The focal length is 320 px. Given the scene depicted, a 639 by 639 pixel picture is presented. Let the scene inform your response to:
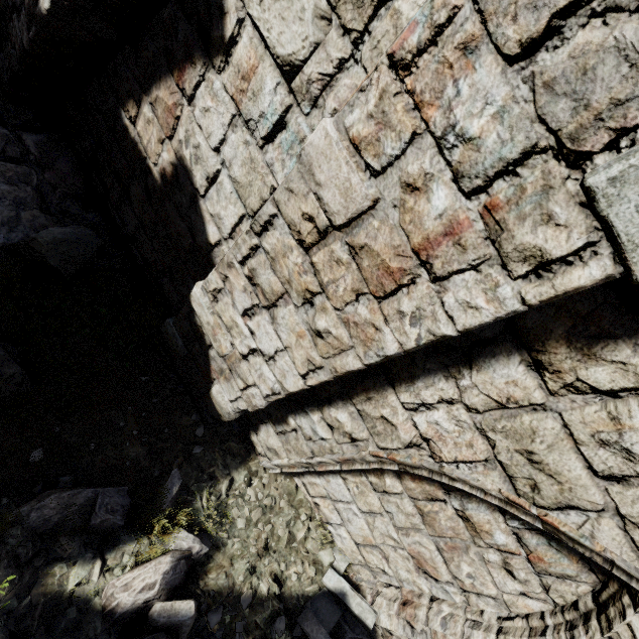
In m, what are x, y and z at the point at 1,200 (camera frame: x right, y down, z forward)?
(-3.96, -1.49, 4.03)

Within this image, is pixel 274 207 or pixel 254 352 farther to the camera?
pixel 254 352

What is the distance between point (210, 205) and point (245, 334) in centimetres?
132

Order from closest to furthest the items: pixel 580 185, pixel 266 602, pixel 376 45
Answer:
pixel 580 185
pixel 376 45
pixel 266 602

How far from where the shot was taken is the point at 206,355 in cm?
350

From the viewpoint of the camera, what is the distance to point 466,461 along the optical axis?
2258mm

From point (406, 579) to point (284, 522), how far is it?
1524 mm

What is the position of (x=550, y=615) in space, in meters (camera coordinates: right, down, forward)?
(1.79, 2.29, 2.49)

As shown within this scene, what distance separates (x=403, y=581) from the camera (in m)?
3.61

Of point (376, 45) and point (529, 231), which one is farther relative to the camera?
point (376, 45)

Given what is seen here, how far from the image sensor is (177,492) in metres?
3.41

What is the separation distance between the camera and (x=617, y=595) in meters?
2.06

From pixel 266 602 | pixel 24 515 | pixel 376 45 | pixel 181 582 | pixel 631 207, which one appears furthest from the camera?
pixel 266 602

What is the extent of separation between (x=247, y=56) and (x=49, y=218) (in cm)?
370

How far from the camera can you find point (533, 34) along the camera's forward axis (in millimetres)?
1105

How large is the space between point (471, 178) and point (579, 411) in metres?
1.36

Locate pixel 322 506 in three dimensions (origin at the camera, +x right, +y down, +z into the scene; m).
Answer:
(0.03, 2.44, 4.20)

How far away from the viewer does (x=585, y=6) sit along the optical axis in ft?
3.32

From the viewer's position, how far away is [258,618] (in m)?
3.41

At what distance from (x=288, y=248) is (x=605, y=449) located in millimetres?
2123

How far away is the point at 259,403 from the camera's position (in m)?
3.06

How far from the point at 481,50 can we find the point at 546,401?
5.61ft

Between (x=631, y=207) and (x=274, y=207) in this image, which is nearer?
(x=631, y=207)
